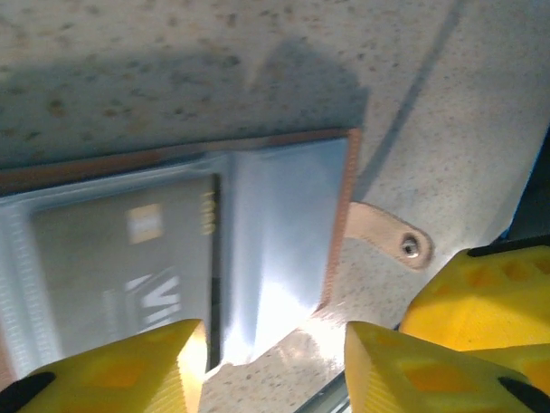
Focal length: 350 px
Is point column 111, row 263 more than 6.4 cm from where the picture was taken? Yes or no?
Yes
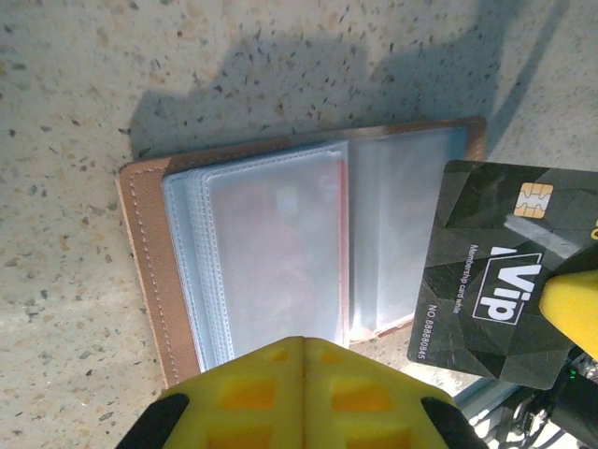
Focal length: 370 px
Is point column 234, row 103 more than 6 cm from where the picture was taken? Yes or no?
Yes
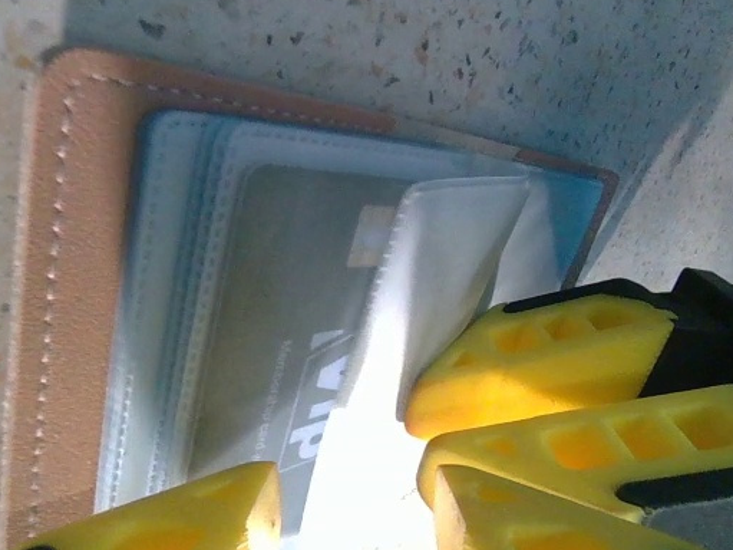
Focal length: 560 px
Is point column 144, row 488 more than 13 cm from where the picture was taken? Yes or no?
No
